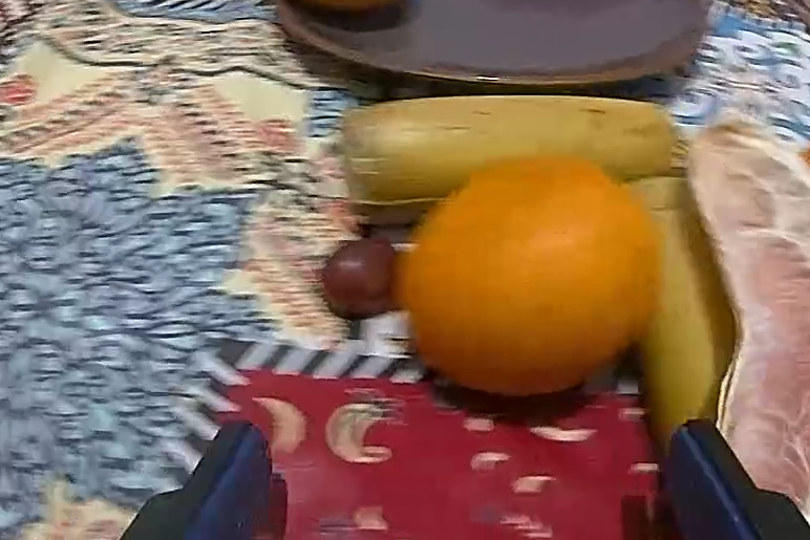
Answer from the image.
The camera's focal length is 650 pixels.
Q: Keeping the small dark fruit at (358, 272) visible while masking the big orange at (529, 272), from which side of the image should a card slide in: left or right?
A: Right.
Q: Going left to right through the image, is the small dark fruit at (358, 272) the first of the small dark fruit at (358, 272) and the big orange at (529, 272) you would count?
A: Yes.
